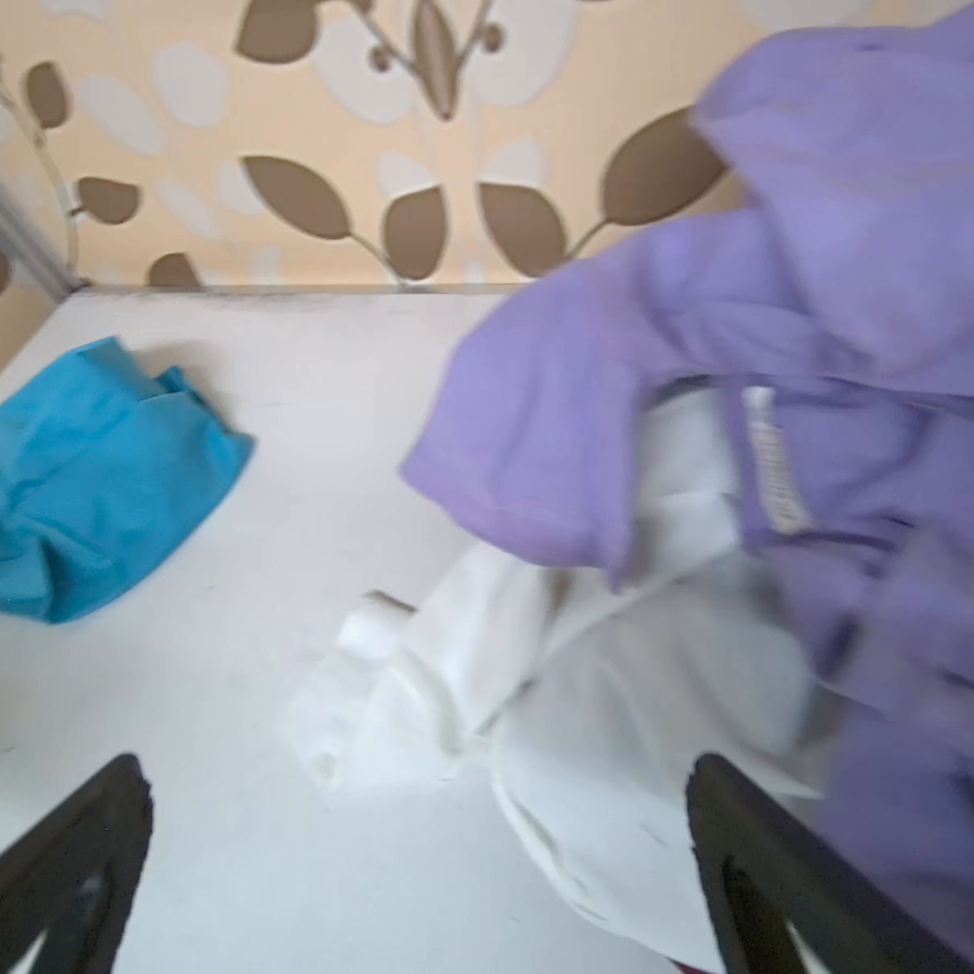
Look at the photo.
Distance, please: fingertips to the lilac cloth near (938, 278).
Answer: 20.7 centimeters
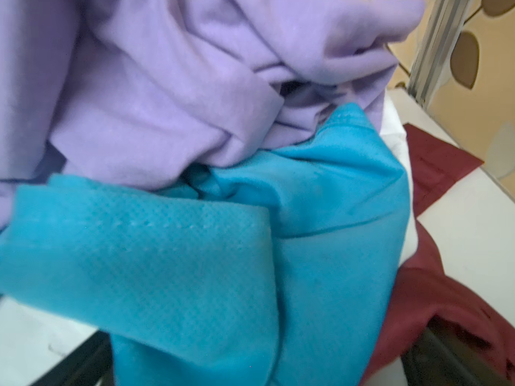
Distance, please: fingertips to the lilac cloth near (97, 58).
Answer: 12.3 centimeters
